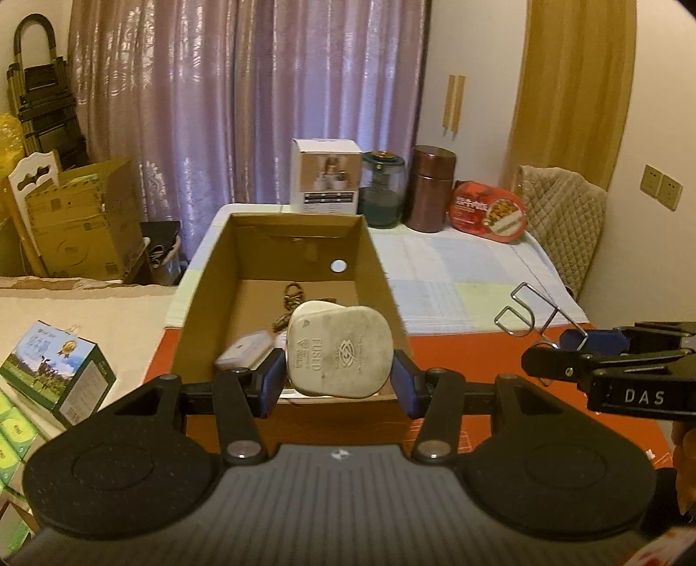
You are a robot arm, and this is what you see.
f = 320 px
Question: Which one is more in the foreground, the brown canister @ column 433, row 187 or the open cardboard box @ column 205, row 288?
Answer: Should be the open cardboard box.

Question: Give me the direct distance from the point at column 125, row 47 to the white fused plug @ column 339, row 351.
Answer: It comes to 1820 mm.

Question: Would you say the point at column 396, row 102 sits under 3000 mm away from the camera?
Answer: yes

Question: the depth at the brass clip @ column 292, row 296?
Answer: Maybe 502 mm.

Question: The white carton @ column 326, row 181 closer than 1500 mm to the lens?
Answer: yes

Question: depth from camera for the checked cloth @ column 457, row 270
Answer: The camera is 636 mm from the checked cloth @ column 457, row 270.

